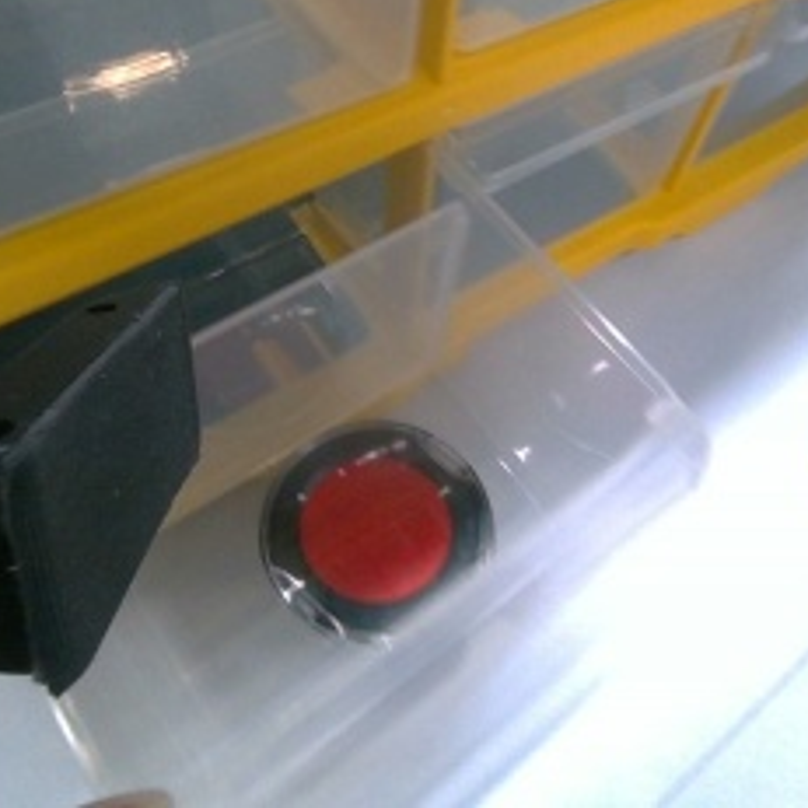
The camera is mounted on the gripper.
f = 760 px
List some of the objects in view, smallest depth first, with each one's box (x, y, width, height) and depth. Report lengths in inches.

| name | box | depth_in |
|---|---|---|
| red and black button | [262, 423, 231, 214] | 7.8 |
| clear plastic drawer | [59, 199, 648, 606] | 8.3 |
| clear plastic drawer | [315, 14, 448, 231] | 9.2 |

